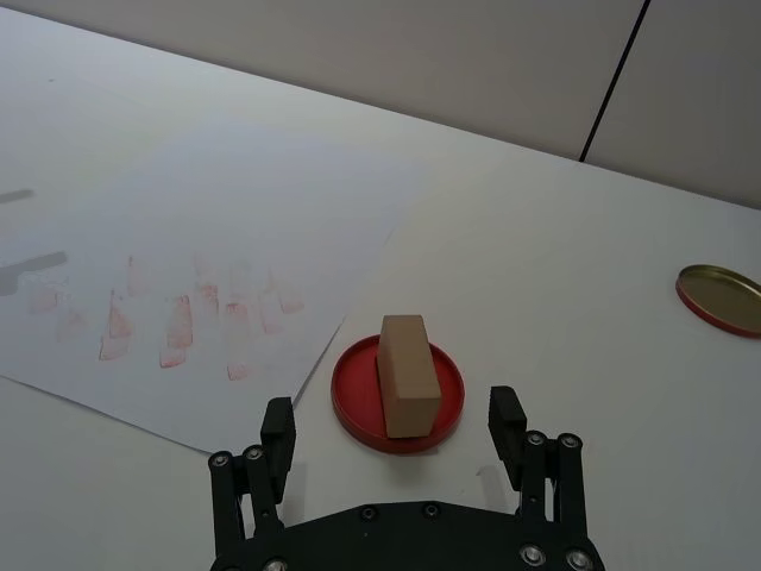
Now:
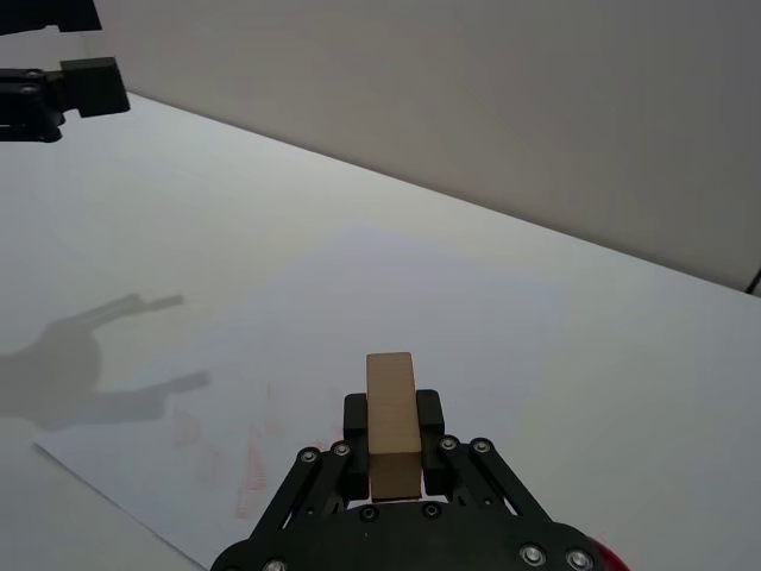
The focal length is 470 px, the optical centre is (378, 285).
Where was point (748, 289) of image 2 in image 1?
[581, 158]
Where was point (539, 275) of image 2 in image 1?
[400, 155]
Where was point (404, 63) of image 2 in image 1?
out of view
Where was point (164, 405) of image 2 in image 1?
[19, 281]
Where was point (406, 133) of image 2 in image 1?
[270, 28]
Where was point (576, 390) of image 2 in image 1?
[424, 243]
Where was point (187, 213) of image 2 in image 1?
[34, 115]
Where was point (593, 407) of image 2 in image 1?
[439, 254]
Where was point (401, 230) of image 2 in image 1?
[269, 123]
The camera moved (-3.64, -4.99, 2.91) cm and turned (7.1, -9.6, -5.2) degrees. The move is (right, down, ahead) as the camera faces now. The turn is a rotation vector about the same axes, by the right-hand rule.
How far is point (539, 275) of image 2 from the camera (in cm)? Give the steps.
Same point in image 1: (400, 155)
Lens distortion: small
Corrected for the turn = (400, 155) rotated by (-7.1, 9.6, 5.2) degrees = (488, 220)
Disparity in y = 220 - 275 = -55 px
Pixels from centre = 220 - 285 = -65 px
Depth = (focal length × move down - pixels from centre × move ahead) / disparity = (470 × (-4.99) - (-65) × 2.91) / (-55) = (-2345.3 - (-189.15)) / (-55) = -2156.15 / (-55) = 39.2 cm
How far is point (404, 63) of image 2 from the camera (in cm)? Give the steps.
Same point in image 1: out of view, so can't triangulate
Estimated depth ≈ 46.5 cm
